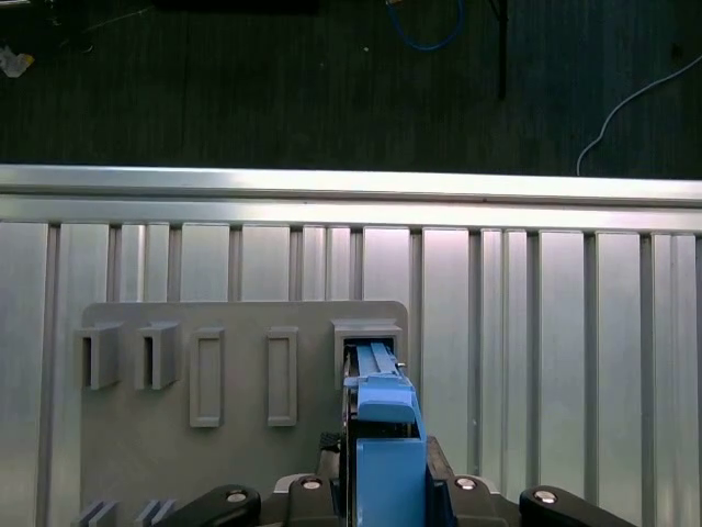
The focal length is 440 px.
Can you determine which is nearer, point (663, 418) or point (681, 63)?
point (663, 418)

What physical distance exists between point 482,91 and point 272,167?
0.582m

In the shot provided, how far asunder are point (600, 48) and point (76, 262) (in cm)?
134.9

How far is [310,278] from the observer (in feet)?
0.940

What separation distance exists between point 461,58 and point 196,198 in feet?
3.462

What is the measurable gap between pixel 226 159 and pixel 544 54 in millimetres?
883

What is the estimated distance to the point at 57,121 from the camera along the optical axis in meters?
1.099

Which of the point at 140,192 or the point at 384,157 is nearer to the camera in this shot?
the point at 140,192

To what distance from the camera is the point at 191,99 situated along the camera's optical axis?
110.7 cm

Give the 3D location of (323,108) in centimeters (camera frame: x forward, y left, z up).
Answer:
(111.5, 7.3, 41.4)

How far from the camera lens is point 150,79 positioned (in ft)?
3.627

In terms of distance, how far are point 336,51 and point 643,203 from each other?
1001 millimetres

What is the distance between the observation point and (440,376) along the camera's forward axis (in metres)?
0.289

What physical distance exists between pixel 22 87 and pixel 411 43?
39.60 inches

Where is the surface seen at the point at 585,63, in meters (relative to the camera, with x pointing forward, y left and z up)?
(1.147, -0.625, 0.550)

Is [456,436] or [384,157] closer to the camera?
[456,436]

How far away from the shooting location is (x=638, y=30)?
1.157 metres

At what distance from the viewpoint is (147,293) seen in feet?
0.925

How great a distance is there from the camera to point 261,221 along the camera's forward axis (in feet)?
0.939

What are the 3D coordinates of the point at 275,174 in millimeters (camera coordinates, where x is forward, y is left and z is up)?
(286, 50, 63)

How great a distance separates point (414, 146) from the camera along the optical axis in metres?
1.122
